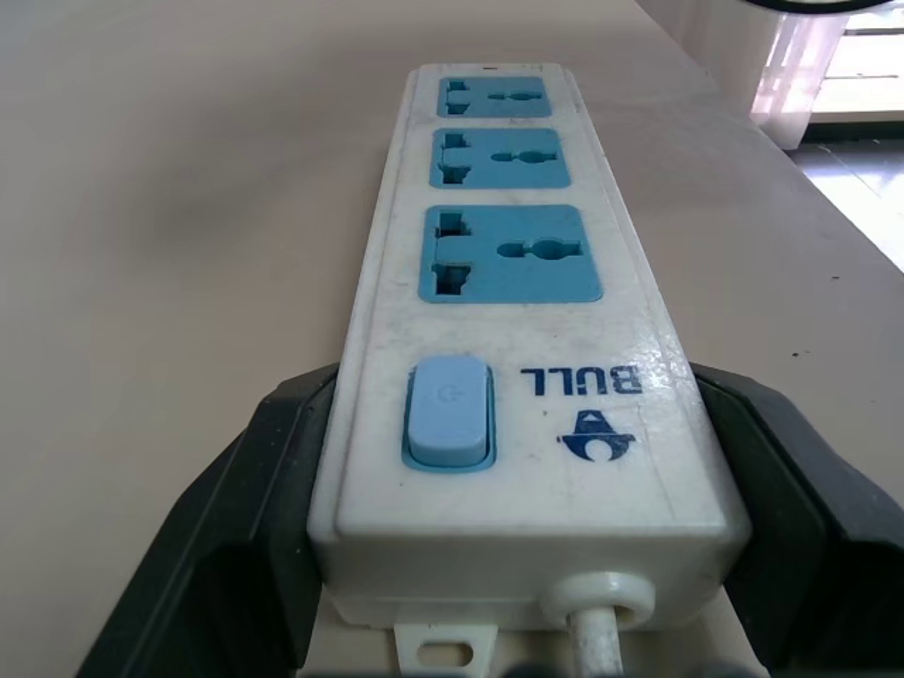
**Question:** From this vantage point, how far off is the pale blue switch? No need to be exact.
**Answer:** 76 millimetres

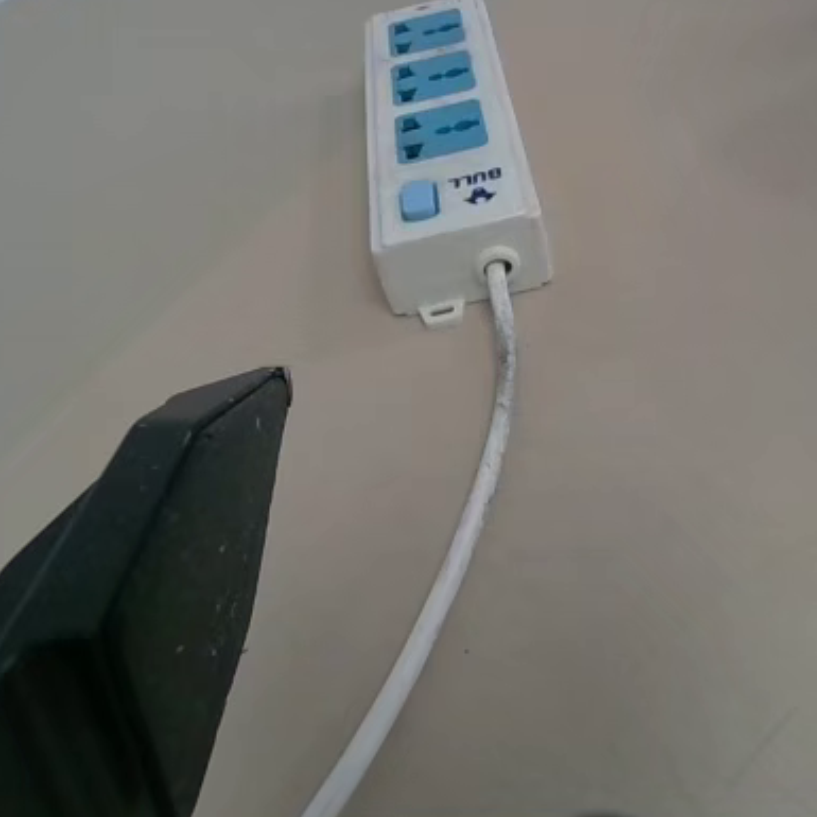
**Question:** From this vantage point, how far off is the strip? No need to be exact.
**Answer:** 287 millimetres

